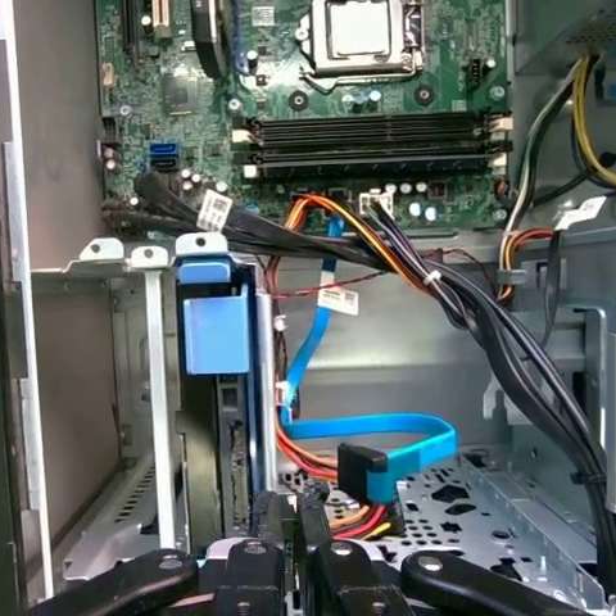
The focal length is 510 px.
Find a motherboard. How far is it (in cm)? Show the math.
Pixel: (262, 103)
Edge pixels: (102, 115), (508, 115)
Span in pixels = 508 - 102 = 406 px
Real span: about 23.9 cm
Depth = focal length * real span / span in pixels = 510 * 23.9 / 406 = 30.0 cm
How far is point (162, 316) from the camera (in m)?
0.178
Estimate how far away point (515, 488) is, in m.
0.289
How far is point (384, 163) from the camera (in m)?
0.277
